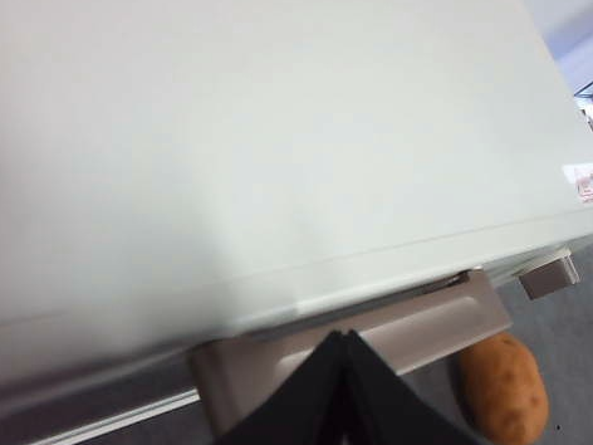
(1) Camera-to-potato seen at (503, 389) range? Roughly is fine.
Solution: The potato seen at (503, 389) sits about 421 mm away.
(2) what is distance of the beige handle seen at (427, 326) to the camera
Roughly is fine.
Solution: 197 mm from the camera.
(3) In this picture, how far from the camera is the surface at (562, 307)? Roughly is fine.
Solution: Roughly 599 mm from the viewpoint.
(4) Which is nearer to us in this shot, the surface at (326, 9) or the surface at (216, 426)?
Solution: The surface at (216, 426) is the nearer one.
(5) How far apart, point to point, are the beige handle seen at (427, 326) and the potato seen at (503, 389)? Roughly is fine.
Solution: approx 265 mm
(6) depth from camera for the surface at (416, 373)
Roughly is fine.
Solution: I'd say 443 mm.
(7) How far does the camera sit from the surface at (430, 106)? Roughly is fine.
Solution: Around 233 mm.
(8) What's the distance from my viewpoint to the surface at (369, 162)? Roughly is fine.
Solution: About 197 mm from the camera.
